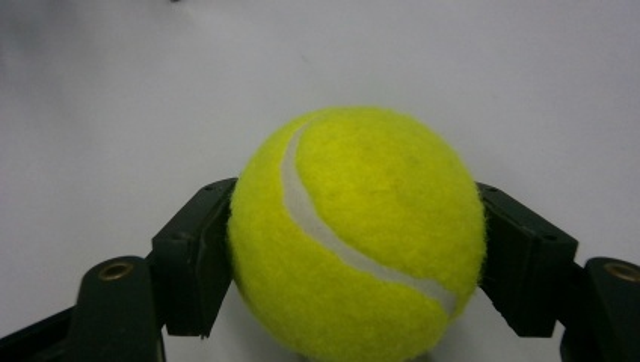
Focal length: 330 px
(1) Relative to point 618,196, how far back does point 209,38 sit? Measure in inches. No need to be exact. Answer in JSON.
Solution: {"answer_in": 2}
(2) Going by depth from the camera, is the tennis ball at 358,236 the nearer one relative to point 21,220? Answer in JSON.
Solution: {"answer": true}
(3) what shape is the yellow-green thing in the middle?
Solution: it's round, like a sphere.
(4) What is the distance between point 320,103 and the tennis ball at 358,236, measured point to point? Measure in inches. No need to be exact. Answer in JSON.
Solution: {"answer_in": 4}
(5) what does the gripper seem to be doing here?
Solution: gripping a tennis ball
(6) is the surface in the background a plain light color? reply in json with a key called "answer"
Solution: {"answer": "yes"}
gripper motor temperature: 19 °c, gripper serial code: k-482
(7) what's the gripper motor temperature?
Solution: 19 °c
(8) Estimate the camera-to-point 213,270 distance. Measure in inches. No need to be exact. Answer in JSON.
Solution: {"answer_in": 3}
